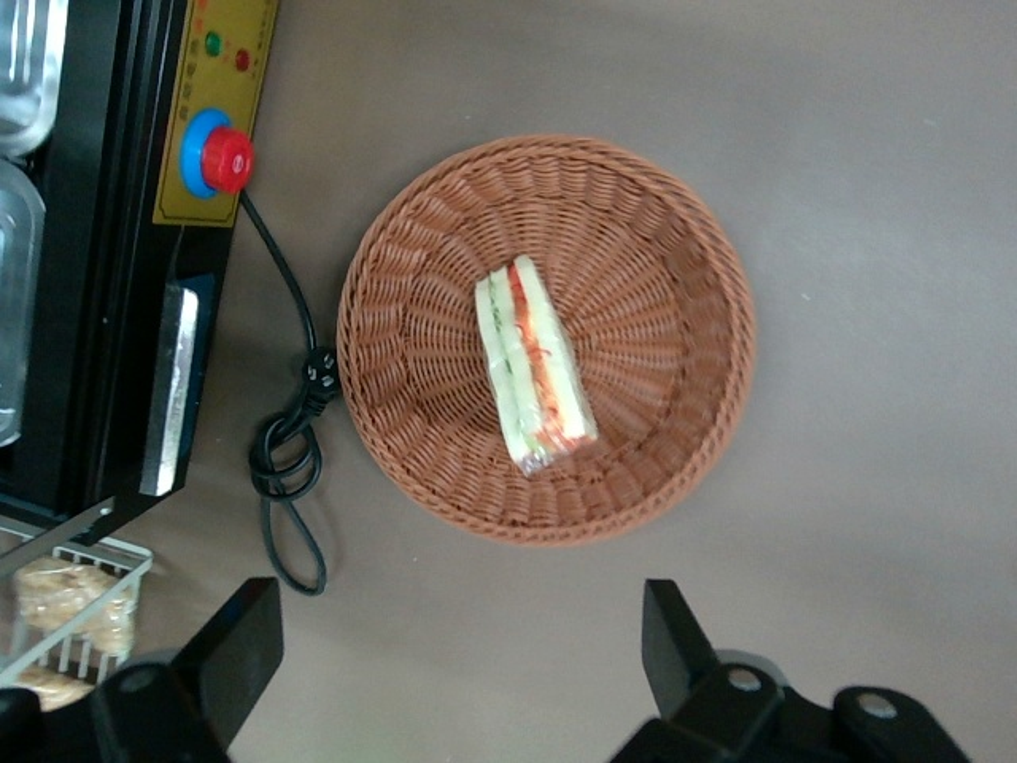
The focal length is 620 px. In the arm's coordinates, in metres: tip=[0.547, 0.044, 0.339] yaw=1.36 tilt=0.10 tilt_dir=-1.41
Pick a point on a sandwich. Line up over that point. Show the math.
Sandwich: pixel (534, 371)
Where the gripper would land: (525, 401)
Gap right in the picture ≈ 0.005 m
Gap up in the picture ≈ 0.016 m
Picture right, in the arm's axes = (cos(yaw), sin(yaw)) = (cos(1.36), sin(1.36)) = (0.209, 0.978)
Picture up, in the arm's axes = (-sin(yaw), cos(yaw)) = (-0.978, 0.209)
Move = gap right × picture right + gap up × picture up = 0.005 × (0.209, 0.978) + 0.016 × (-0.978, 0.209) = (-0.015, 0.008) m
Goal = tip + move = (0.547, 0.044) + (-0.015, 0.008) = (0.532, 0.052) m
Distance to move = √((-0.015)² + 0.008²) = 0.017 m
Lined up before the move (within 0.02 m)? 0.017 < 0.02, so yes
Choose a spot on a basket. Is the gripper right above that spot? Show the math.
Basket: pixel (399, 286)
Where the gripper would land: (525, 401)
Gap right in the picture ≈ -0.101 m
Gap up in the picture ≈ 0.067 m
Picture right, in the arm's axes = (cos(yaw), sin(yaw)) = (cos(1.36), sin(1.36)) = (0.209, 0.978)
Picture up, in the arm's axes = (-sin(yaw), cos(yaw)) = (-0.978, 0.209)
Move = gap right × picture right + gap up × picture up = -0.101 × (0.209, 0.978) + 0.067 × (-0.978, 0.209) = (-0.087, -0.085) m
Goal = tip + move = (0.547, 0.044) + (-0.087, -0.085) = (0.460, -0.041) m
Distance to move = √((-0.087)² + (-0.085)²) = 0.122 m
Lined up (within 0.02 m)? 0.122 ≥ 0.02, so no
